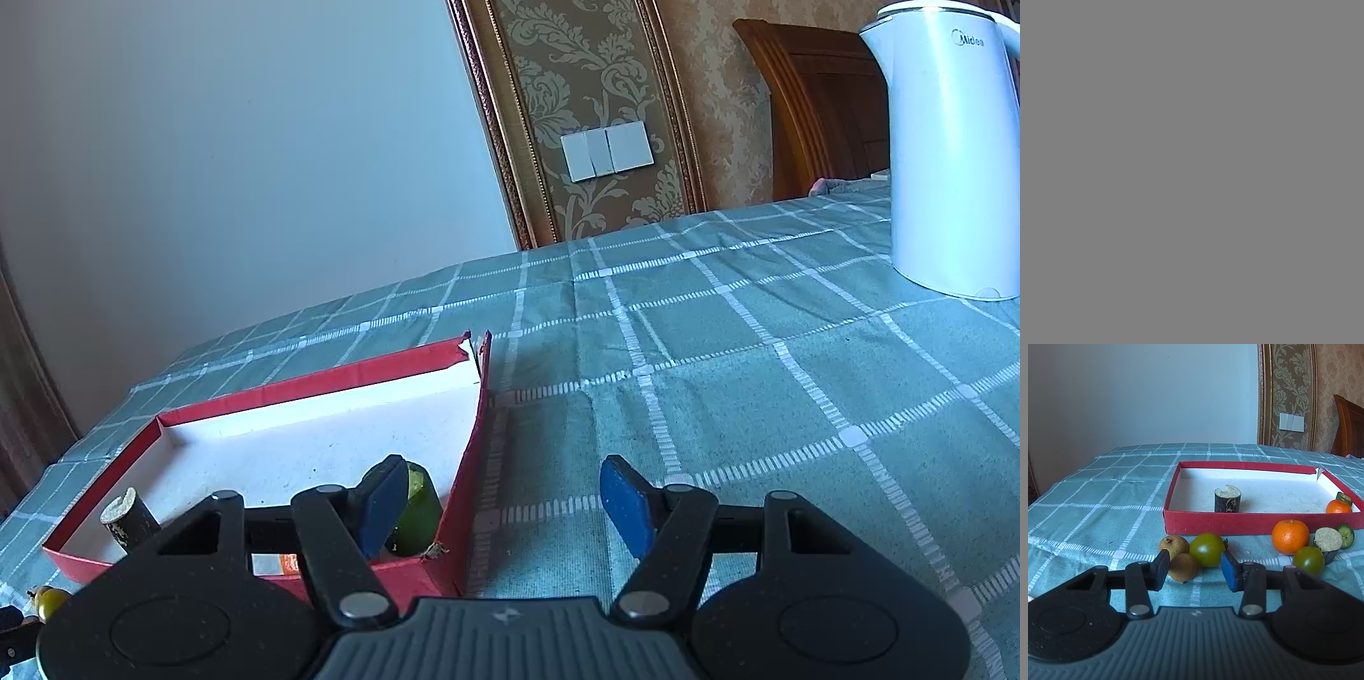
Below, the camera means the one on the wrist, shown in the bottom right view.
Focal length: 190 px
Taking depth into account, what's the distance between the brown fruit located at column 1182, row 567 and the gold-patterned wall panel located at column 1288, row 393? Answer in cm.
101.6 centimeters
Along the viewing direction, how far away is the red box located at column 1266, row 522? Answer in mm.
208 millimeters
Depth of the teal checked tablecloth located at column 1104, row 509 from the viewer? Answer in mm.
283 millimeters
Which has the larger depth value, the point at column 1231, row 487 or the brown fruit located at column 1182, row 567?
the point at column 1231, row 487
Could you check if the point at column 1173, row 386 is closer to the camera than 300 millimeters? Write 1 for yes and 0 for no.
0
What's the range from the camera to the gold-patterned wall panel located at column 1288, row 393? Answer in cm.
76.6 centimeters
